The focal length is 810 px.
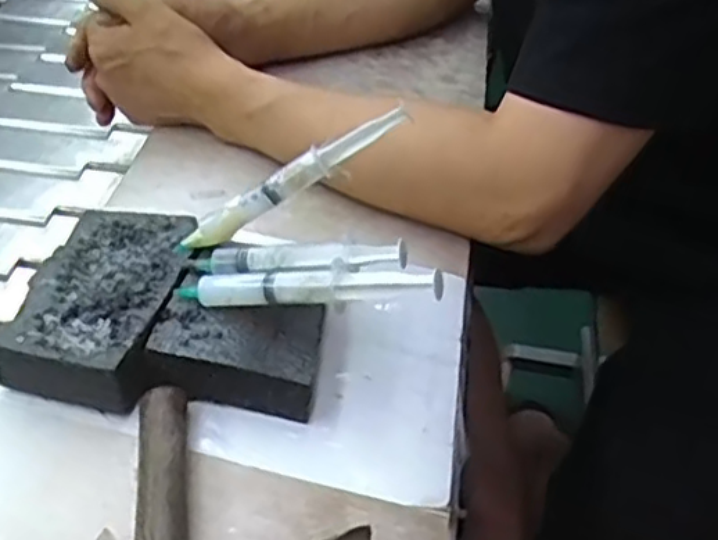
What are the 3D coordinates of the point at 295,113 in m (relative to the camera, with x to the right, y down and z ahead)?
(-0.043, -0.107, 0.556)

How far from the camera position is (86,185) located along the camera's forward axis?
0.66m

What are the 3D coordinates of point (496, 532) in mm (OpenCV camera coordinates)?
(162, 308, 960)

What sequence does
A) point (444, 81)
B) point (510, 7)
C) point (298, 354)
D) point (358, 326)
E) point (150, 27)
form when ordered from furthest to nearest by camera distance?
point (510, 7)
point (444, 81)
point (150, 27)
point (358, 326)
point (298, 354)

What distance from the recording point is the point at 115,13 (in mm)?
596

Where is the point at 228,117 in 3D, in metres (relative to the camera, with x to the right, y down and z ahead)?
(-0.094, -0.109, 0.583)

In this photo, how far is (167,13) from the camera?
0.59 metres

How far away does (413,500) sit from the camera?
0.39 m

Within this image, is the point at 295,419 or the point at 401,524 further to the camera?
the point at 295,419

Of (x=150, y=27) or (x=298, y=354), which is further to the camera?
(x=150, y=27)

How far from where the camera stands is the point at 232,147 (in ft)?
1.99

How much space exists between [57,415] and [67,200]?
0.28 metres

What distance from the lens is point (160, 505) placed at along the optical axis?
35.6cm

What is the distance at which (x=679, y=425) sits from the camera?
2.507ft

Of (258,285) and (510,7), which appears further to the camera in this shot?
(510,7)

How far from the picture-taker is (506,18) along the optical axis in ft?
2.74

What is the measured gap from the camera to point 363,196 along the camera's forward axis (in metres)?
0.55

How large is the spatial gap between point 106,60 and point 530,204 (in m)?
0.33

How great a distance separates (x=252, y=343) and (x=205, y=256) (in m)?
0.07

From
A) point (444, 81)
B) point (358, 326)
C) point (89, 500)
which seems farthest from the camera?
point (444, 81)

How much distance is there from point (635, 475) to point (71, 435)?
576mm

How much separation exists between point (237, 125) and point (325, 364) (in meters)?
0.21

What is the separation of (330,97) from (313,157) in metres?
0.10
